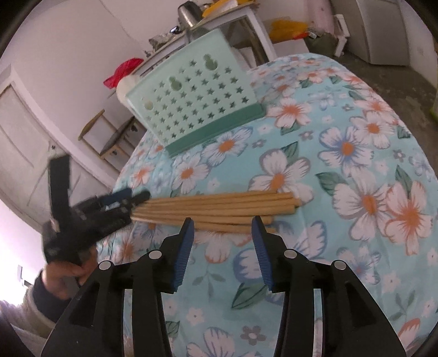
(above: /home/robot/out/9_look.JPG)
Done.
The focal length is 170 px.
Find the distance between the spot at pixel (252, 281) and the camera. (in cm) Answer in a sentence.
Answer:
The spot at pixel (252, 281) lies at roughly 11.0 centimeters from the camera.
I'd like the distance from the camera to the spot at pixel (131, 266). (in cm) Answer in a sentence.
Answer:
The image puts the spot at pixel (131, 266) at a depth of 6.8 centimeters.
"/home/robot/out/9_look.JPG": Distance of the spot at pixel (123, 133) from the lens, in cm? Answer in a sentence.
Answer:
The camera sees the spot at pixel (123, 133) at a depth of 122.9 centimeters.
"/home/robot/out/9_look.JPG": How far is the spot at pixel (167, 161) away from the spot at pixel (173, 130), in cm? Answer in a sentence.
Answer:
Measured point to point, the spot at pixel (167, 161) and the spot at pixel (173, 130) are 5.7 centimeters apart.
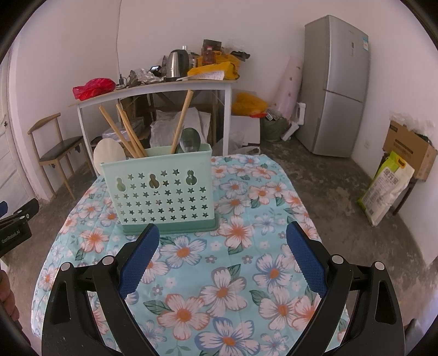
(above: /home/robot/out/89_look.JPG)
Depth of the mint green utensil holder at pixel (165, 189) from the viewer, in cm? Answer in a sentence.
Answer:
The image puts the mint green utensil holder at pixel (165, 189) at a depth of 24.4 centimeters.
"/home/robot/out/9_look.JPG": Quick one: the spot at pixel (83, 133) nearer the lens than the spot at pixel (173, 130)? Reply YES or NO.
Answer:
NO
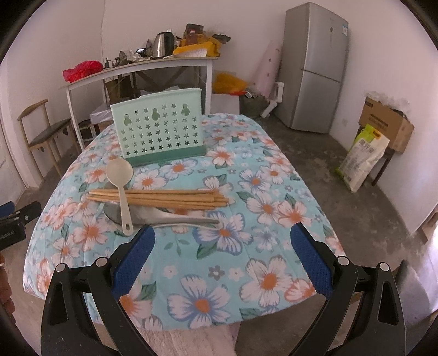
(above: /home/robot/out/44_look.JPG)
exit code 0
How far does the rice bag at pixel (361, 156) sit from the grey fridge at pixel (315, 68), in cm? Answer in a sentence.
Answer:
Taking depth into account, the grey fridge at pixel (315, 68) and the rice bag at pixel (361, 156) are 105.5 centimeters apart.
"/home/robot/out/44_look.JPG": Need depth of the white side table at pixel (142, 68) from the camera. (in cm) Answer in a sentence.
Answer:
The white side table at pixel (142, 68) sits 73.6 centimeters from the camera.
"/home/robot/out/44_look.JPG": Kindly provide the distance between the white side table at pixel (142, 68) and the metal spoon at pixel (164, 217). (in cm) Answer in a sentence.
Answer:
The direct distance between the white side table at pixel (142, 68) and the metal spoon at pixel (164, 217) works out to 94.9 centimeters.
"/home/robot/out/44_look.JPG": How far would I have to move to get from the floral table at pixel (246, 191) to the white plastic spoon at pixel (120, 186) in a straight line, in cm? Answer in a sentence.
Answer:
The segment joining the floral table at pixel (246, 191) and the white plastic spoon at pixel (120, 186) has a length of 22.2 centimeters.
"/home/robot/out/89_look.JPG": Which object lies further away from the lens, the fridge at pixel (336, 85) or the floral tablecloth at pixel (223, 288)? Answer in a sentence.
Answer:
Comparing the fridge at pixel (336, 85) with the floral tablecloth at pixel (223, 288), the object at greater depth is the fridge.
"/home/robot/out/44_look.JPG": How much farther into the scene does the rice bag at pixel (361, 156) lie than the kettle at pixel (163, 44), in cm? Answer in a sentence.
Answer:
The range offset of the rice bag at pixel (361, 156) beyond the kettle at pixel (163, 44) is 17.5 centimeters.
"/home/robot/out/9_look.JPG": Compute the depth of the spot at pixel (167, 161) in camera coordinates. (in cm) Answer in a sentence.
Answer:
Judging by eye, the spot at pixel (167, 161) is 28.8 centimeters from the camera.
